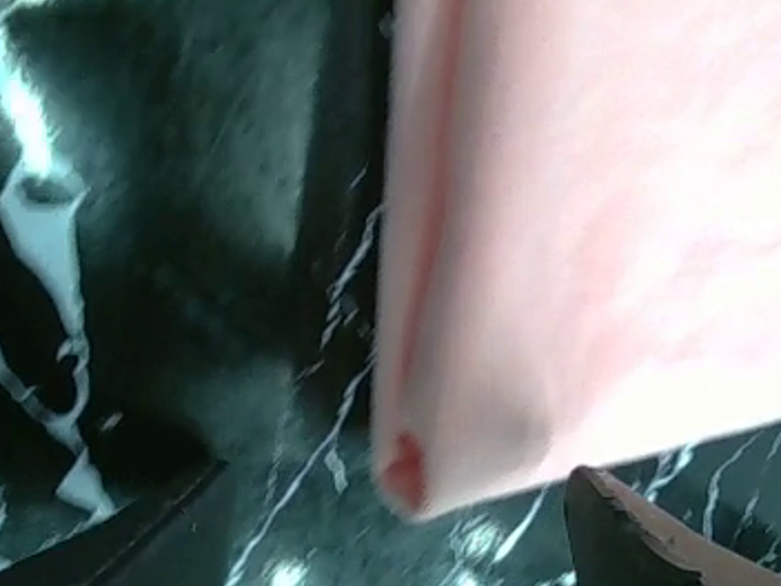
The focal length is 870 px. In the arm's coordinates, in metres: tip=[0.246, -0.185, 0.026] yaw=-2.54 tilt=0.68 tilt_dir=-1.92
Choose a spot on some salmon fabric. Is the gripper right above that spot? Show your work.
Salmon fabric: at (735, 100)
Going straight down, the gripper lands at: (391, 491)
Error right in the picture: about 0.067 m
Error up in the picture: about 0.060 m
Picture right, in the arm's axes = (cos(yaw), sin(yaw)) = (cos(-2.54), sin(-2.54)) = (-0.824, -0.566)
Picture up, in the arm's axes = (-sin(yaw), cos(yaw)) = (0.566, -0.824)
Move = error right * picture right + error up * picture up = 0.067 * (-0.824, -0.566) + 0.060 * (0.566, -0.824) = (-0.021, -0.087) m
Goal = tip + move = (0.246, -0.185) + (-0.021, -0.087) = (0.225, -0.272) m
Length of the move = sqrt((-0.021)^2 + (-0.087)^2) = 0.089 m
Lined up (within 0.02 m)? 0.089 >= 0.02, so no
